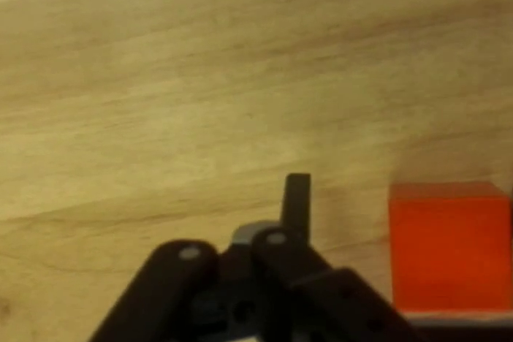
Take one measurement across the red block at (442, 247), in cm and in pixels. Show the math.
Actual size ≈ 3.3 cm
Endpoints: (389, 248), (512, 246)
Apparent size = sqrt((512 - 389)^2 + (248 - 246)^2) = 123 px
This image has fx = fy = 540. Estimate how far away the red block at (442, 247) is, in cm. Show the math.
Depth = focal length * actual size / apparent size = 540 * 3.3 / 123 = 14.5 cm
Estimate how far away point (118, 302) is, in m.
0.099
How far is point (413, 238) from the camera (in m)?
0.147
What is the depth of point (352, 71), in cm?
17.6
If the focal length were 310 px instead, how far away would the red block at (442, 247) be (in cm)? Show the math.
Depth = focal length * actual size / apparent size = 310 * 3.3 / 123 = 8.3 cm
